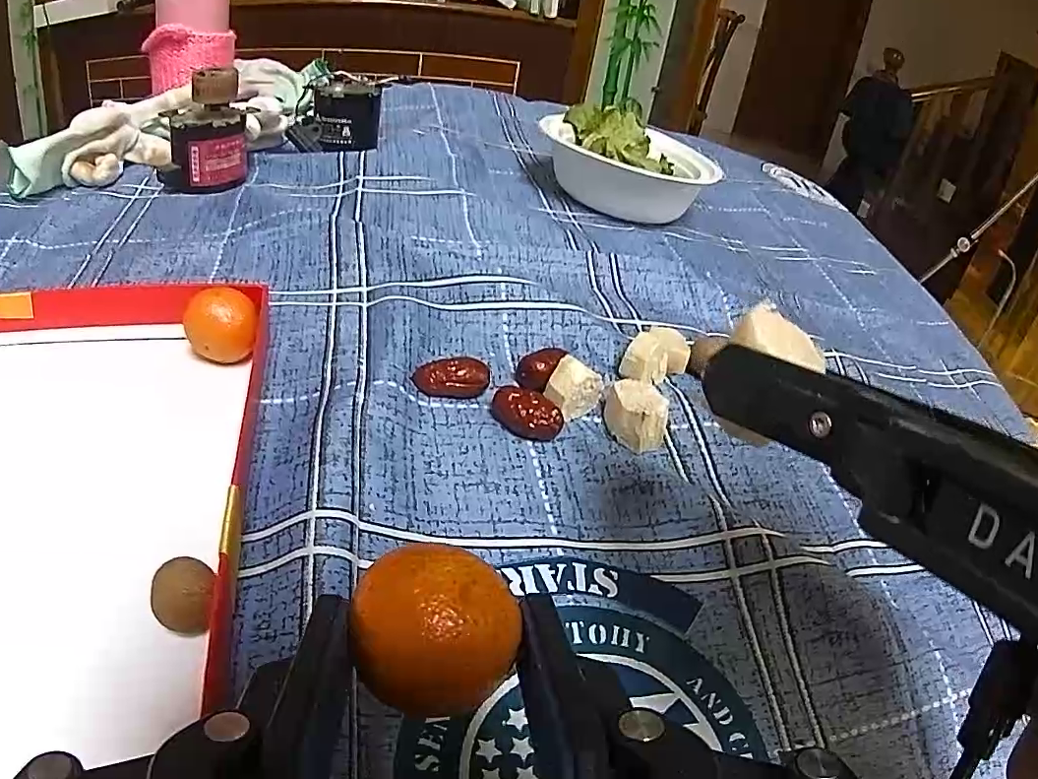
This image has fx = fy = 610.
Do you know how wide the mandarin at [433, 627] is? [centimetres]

3.2 cm

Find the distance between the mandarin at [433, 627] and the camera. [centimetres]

10.0 cm

